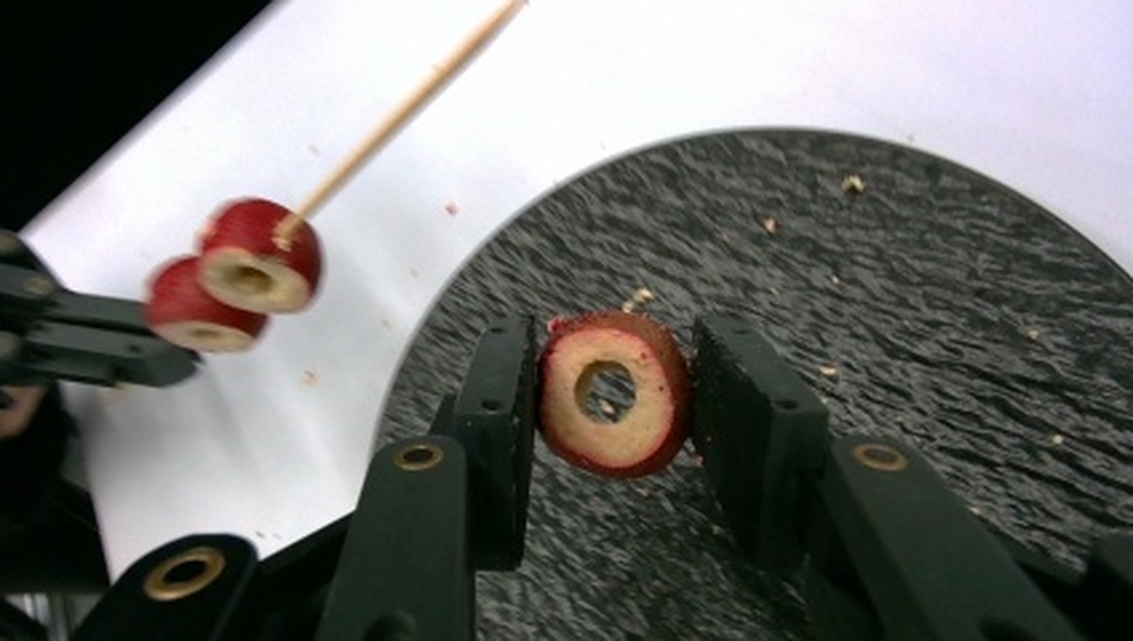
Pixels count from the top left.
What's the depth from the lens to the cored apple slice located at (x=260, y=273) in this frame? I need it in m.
0.14 m.
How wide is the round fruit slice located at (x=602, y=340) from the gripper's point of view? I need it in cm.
2 cm.
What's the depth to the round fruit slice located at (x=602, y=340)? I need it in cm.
9 cm.
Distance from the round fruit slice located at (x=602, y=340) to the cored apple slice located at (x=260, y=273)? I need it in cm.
10 cm.
